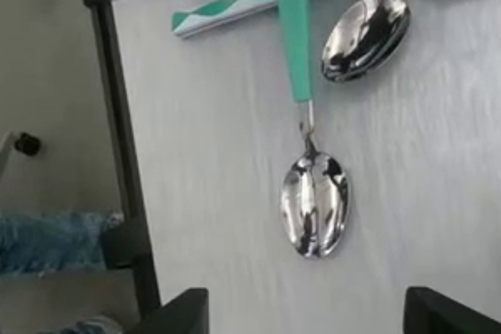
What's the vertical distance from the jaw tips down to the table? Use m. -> 0.183m
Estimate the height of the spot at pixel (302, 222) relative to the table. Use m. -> 0.015m
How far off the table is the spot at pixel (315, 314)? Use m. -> 0.000m
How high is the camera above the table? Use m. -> 0.286m
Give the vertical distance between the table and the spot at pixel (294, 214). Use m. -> 0.015m
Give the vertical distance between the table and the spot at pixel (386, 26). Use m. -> 0.015m
